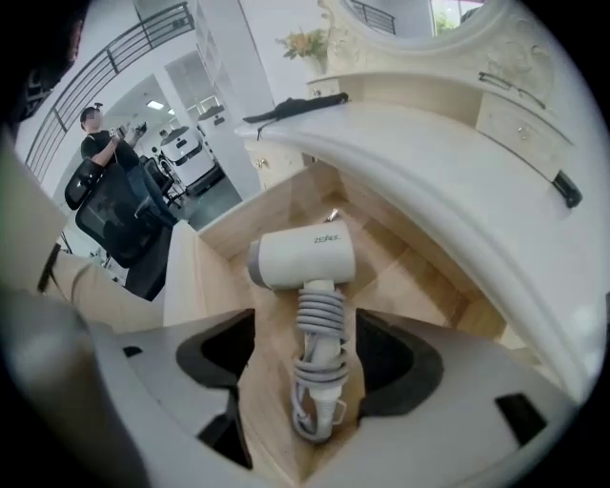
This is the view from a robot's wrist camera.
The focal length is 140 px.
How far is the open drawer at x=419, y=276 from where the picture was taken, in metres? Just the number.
0.155
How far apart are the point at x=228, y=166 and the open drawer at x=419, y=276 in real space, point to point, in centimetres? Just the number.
137.0
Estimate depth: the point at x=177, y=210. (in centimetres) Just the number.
216.7
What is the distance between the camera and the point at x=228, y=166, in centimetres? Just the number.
104.6
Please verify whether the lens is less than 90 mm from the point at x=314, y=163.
No.
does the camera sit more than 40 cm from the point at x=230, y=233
No.
